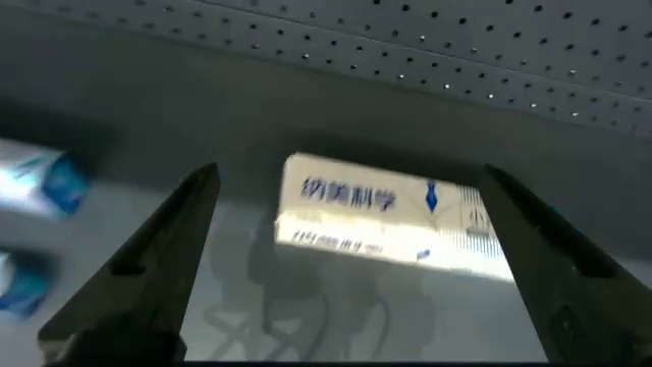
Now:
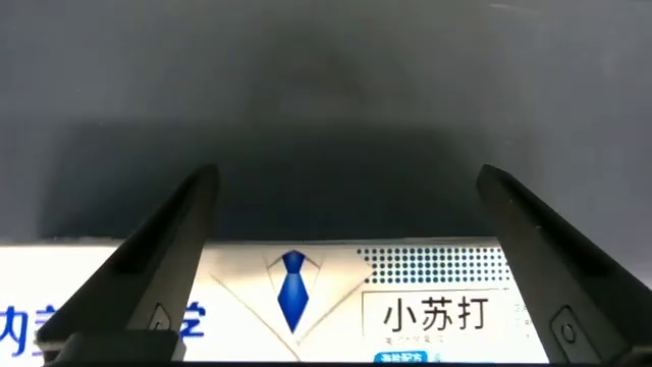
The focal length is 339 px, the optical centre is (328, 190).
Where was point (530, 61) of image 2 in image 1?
[517, 140]
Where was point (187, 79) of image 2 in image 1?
[358, 121]
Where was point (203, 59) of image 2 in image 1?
[365, 114]
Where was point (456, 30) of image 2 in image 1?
[481, 122]
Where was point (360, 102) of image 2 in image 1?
[437, 145]
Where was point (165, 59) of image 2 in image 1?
[348, 112]
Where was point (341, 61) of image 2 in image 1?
[428, 126]
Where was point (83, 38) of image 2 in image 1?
[312, 97]
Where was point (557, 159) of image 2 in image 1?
[536, 185]
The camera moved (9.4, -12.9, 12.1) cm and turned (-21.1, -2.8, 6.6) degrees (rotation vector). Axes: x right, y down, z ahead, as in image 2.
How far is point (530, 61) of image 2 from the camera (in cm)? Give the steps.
In image 1: (517, 140)
Lens distortion: small
Without the rotation = (517, 140) rotated by (21.1, 2.8, -6.6) degrees = (555, -34)
Disparity in y = -34 - 61 = -95 px
Pixels from centre = -34 - 190 = -224 px
Depth = (focal length * move down - pixels from centre * move ahead) / disparity = (339 * (-12.9) - (-224) * 12.1) / (-95) = (-4373.1 - (-2710.4)) / (-95) = -1662.7 / (-95) = 17.5 cm
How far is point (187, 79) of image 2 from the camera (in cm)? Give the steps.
In image 1: (358, 121)
Lens distortion: small
Without the rotation = (358, 121) rotated by (21.1, 2.8, -6.6) degrees = (364, -32)
Disparity in x = 364 - 187 = 177 px
Pixels from centre = 364 - 328 = 36 px
Depth = (focal length * move right - pixels from centre * move ahead) / disparity = (339 * 9.4 - 36 * 12.1) / 177 = (3186.6 - 435.6) / 177 = 2751 / 177 = 15.5 cm
